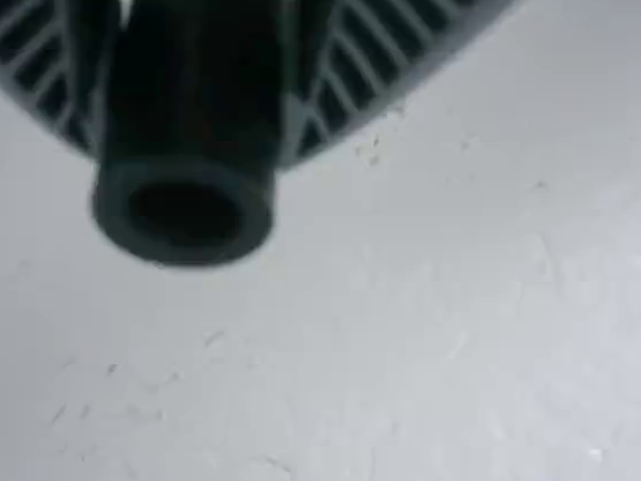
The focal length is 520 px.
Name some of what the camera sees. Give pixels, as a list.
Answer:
- black sleeve [187,201]

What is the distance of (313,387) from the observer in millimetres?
256

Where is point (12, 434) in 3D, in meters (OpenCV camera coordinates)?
(-0.143, 0.090, 0.239)

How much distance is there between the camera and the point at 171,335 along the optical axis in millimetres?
254

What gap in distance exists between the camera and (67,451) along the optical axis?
241 mm

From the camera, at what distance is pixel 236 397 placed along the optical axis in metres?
0.25

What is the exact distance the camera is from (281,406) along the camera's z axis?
0.25 meters

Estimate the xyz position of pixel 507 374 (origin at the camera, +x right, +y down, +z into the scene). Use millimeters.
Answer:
(94, 67, 266)

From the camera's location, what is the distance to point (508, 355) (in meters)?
0.27

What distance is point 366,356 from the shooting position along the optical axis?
0.26 meters

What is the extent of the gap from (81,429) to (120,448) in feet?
0.07

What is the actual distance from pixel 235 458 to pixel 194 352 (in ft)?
0.17

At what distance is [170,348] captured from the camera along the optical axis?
0.25 m
